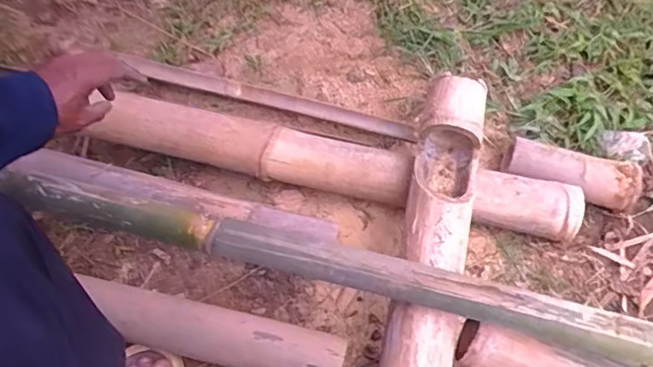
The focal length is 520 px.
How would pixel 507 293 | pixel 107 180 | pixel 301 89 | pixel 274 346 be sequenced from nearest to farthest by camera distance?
pixel 507 293, pixel 274 346, pixel 107 180, pixel 301 89

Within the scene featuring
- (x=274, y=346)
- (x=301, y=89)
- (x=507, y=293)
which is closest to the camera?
(x=507, y=293)

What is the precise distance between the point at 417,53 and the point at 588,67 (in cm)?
33.0

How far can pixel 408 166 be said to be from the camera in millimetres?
799

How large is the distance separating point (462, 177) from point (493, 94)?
0.282 meters

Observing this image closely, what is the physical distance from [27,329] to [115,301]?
0.864 ft

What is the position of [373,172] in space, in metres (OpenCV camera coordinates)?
(0.072, -0.018, 0.798)

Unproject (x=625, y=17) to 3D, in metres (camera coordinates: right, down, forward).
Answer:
(0.596, -0.331, 1.030)

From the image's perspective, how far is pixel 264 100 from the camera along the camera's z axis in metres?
0.922

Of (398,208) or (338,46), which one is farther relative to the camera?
(338,46)

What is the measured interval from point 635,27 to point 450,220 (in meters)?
0.655

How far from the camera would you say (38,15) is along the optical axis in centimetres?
106.3

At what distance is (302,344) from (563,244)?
46.8 cm

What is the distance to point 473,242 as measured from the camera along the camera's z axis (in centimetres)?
83.2

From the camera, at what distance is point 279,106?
924mm

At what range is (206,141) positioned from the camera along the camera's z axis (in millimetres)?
804

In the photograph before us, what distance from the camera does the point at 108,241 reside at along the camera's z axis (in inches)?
32.04

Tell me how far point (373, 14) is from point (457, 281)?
24.21 inches

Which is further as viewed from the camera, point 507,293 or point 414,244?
point 414,244

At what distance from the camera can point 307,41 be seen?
40.08 inches

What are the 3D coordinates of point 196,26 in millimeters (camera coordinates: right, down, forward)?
(-259, -313, 1027)

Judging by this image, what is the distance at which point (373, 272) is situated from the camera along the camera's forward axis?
606 mm

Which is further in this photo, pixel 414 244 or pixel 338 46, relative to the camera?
pixel 338 46
